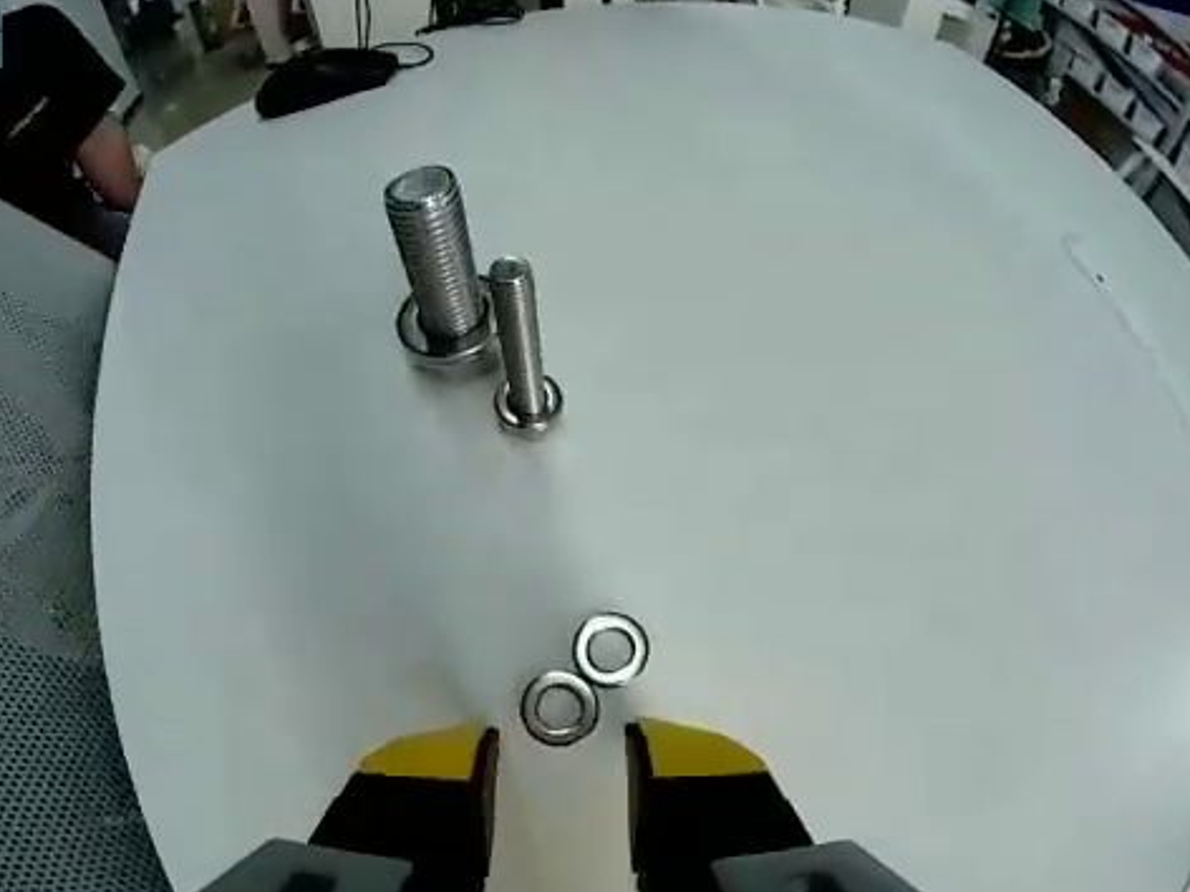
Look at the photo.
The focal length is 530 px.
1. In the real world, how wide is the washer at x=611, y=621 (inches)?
That'd be about 0.8 in.
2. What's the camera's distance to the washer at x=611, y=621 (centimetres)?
Roughly 13.7 cm from the viewpoint.
